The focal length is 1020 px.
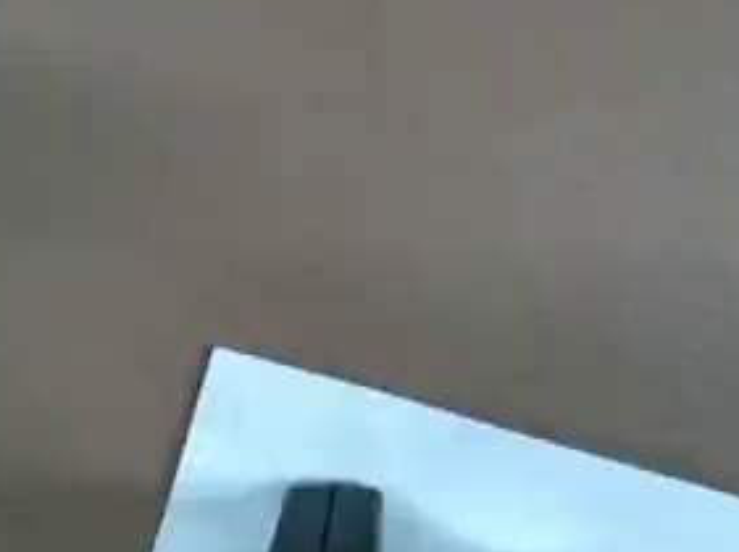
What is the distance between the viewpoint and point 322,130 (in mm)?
158

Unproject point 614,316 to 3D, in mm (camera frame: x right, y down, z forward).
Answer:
(39, 6, 164)

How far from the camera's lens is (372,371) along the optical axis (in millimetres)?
161

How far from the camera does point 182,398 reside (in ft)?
0.52

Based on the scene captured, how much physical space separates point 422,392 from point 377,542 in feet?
0.10

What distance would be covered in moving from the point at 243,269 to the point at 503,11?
0.06 m

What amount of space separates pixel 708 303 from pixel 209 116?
0.09 meters

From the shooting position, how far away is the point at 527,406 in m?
0.16

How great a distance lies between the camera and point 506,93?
0.16m

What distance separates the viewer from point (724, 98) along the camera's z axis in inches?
6.37

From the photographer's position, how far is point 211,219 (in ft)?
0.52

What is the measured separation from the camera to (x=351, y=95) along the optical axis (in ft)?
0.52

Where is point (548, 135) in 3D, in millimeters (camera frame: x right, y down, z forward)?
(28, -22, 160)

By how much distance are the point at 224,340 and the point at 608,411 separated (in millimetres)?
62

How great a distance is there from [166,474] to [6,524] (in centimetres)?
2.5

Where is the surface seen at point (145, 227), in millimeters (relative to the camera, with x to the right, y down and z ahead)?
(-34, -8, 157)

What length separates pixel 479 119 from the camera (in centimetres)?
15.9

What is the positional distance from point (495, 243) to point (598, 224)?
0.055 ft
